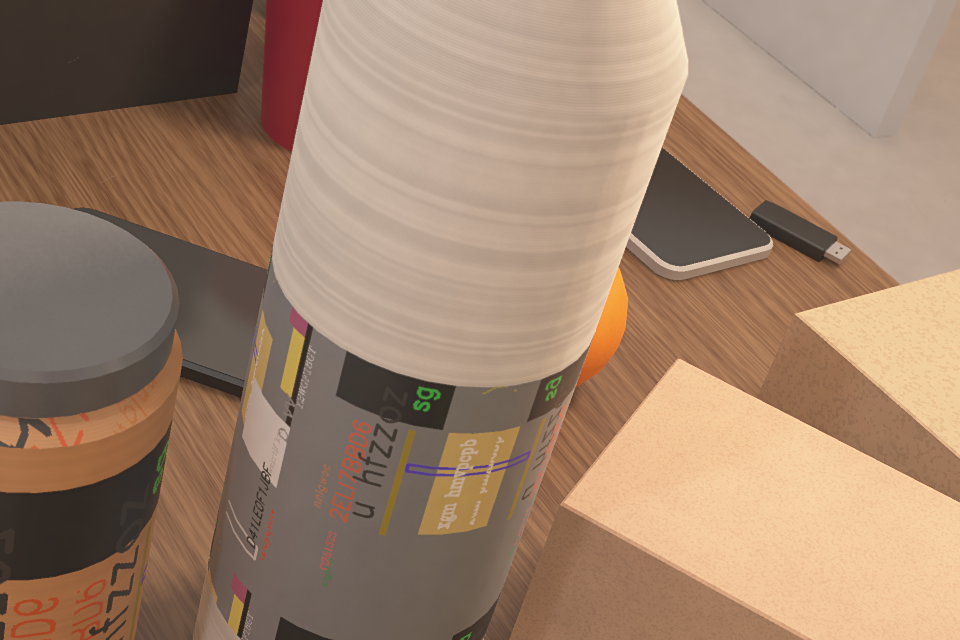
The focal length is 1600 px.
1. Tell me the distance from the viewpoint to the plug at pixel 799,233. I need it in millimetres.
approximately 794 millimetres
2. The spot at pixel 147,358 is how far from the camera (millimetres)?
approximately 396 millimetres
3. Is the camera closer to the spot at pixel 709,369 than to the spot at pixel 384,531? (Y/N)
N
4. Which is at a greater distance from the camera, the spot at pixel 375,488 or the spot at pixel 573,84?
the spot at pixel 375,488
5. Could you estimate how far the spot at pixel 403,189 is from the camera (millimetres)?
approximately 361 millimetres
6. Could you estimate how far the spot at pixel 561,259 is from the camera (millimetres)?
approximately 374 millimetres
7. How much distance lies between the plug at pixel 799,233 and the spot at pixel 403,189, point to point (millimetres)?
approximately 468 millimetres
